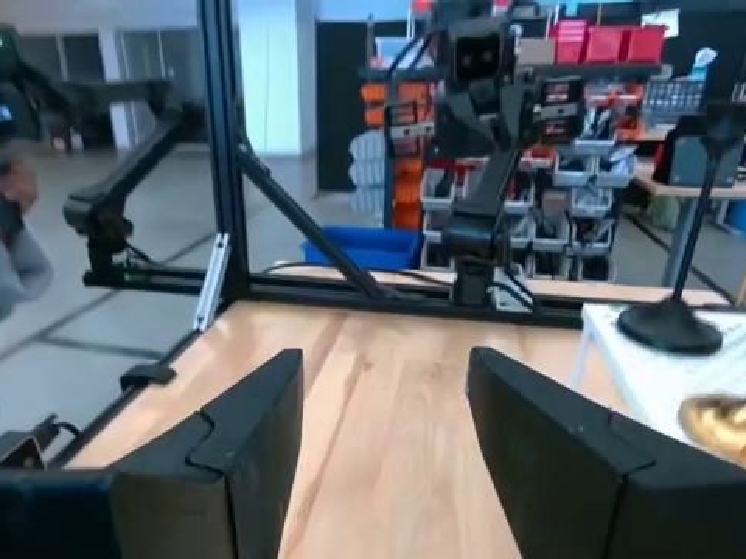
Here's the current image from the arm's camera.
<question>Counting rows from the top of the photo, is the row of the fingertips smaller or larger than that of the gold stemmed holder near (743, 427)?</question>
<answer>Smaller</answer>
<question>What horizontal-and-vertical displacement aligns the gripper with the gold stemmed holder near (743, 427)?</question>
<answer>Right 20.0 centimeters, down 10.5 centimeters</answer>
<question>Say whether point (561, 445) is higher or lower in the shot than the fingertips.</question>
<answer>Lower</answer>
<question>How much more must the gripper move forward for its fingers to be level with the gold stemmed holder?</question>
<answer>11.9 centimeters</answer>
